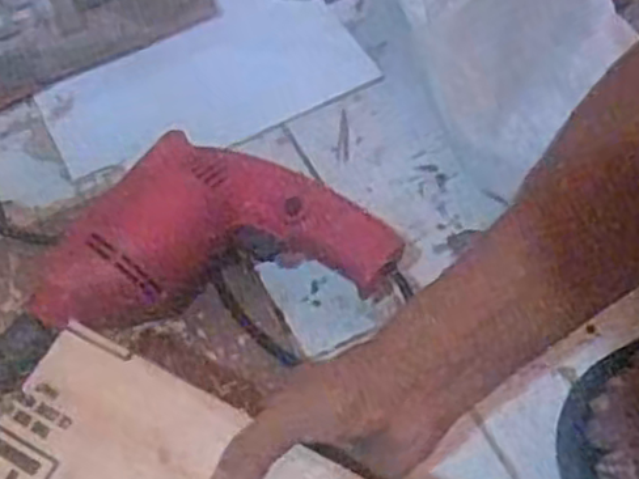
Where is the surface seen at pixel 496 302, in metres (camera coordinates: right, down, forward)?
(0.083, 0.030, 0.430)

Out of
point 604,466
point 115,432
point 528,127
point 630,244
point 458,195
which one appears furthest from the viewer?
point 458,195

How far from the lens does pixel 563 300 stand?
1.409ft

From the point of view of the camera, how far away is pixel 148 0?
30.43 inches

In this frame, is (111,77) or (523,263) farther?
(111,77)

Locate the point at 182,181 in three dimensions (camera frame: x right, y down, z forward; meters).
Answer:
(-0.089, -0.038, 0.590)

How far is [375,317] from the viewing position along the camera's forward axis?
2.003ft

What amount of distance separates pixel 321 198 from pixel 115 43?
0.919 ft

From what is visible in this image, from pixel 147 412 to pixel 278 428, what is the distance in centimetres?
7.1

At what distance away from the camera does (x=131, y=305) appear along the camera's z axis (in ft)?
1.899

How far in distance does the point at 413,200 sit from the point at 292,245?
11.8cm

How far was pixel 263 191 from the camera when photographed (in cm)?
58.9

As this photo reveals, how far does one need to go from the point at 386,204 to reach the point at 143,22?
0.898 ft

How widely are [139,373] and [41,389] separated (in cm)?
5.3

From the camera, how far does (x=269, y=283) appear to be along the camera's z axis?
63.5 cm

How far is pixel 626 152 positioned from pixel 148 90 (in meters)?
0.444

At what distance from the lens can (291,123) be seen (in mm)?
714

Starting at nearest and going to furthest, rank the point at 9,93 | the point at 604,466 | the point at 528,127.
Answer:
the point at 604,466 → the point at 528,127 → the point at 9,93

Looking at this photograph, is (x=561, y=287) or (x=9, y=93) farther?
(x=9, y=93)

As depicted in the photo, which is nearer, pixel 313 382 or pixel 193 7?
pixel 313 382

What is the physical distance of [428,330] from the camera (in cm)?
43.6

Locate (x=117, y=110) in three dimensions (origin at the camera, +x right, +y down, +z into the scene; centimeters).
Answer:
(-16.4, -10.5, 73.3)

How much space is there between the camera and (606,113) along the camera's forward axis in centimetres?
40.4
